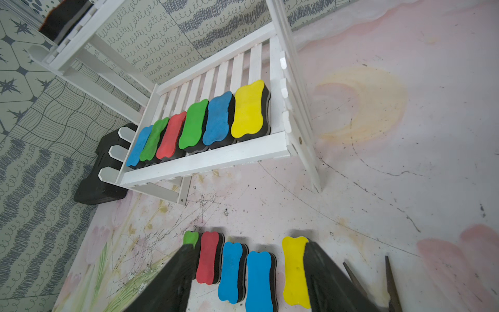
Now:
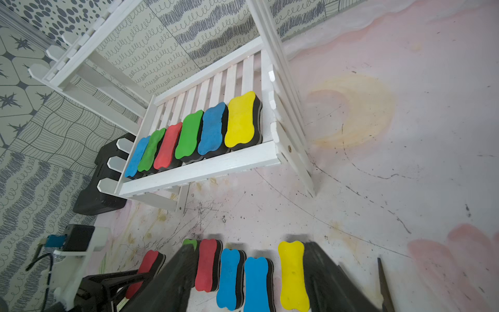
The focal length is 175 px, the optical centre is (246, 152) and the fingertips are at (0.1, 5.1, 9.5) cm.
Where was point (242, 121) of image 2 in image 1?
[250, 111]
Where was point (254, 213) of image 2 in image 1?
[257, 207]
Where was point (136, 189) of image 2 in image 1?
[138, 179]
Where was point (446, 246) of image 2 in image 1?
[458, 246]
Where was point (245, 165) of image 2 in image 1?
[252, 157]
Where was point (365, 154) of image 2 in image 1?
[375, 149]
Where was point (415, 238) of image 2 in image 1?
[425, 237]
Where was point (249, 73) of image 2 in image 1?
[257, 62]
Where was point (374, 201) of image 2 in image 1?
[383, 199]
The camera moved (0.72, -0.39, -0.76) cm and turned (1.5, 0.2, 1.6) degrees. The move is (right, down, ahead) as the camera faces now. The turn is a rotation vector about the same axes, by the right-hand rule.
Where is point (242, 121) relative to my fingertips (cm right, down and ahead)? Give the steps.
Match in image 1: (250, 111)
Lens distortion: small
Without the rotation = (250, 111) rotated by (-1.5, -0.2, -1.6) degrees = (248, 116)
Disparity in x = 248 - 242 = 6 px, too small to triangulate
Depth by eye ≈ 19.7 cm
Right of the camera ≈ -0.5 cm
Down from the camera ≈ -3.3 cm
From the fingertips = (right, down, depth) - fingertips = (-0.5, -3.3, 19.7) - (0.1, 5.1, 9.5) = (-0.6, -8.4, 10.2) cm
Between the fingers? no
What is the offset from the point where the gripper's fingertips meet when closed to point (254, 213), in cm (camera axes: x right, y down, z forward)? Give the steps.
Match in image 1: (257, 207)
Lens distortion: small
Without the rotation = (257, 207) rotated by (-1.5, -0.2, -1.6) degrees = (258, 212)
Disparity in x = 258 - 254 = 4 px, too small to triangulate
Depth by eye ≈ 30.9 cm
Right of the camera ≈ 1.4 cm
Down from the camera ≈ 10.0 cm
From the fingertips = (right, down, depth) - fingertips = (1.4, 10.0, 30.9) - (0.1, 5.1, 9.5) = (1.3, 4.9, 21.4) cm
Between the fingers? no
